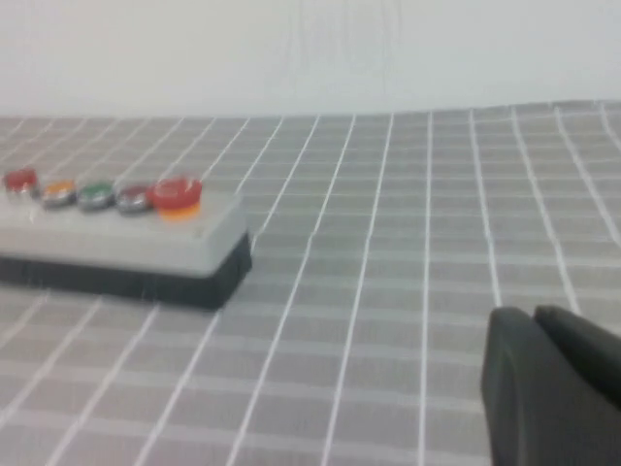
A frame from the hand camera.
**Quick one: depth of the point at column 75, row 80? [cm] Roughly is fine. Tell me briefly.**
Its depth is about 82 cm.

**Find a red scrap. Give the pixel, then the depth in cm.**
This image doesn't seem to have a red scrap in it.

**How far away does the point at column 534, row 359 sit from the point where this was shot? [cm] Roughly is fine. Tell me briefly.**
Depth: 9 cm.

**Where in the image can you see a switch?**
column 126, row 238

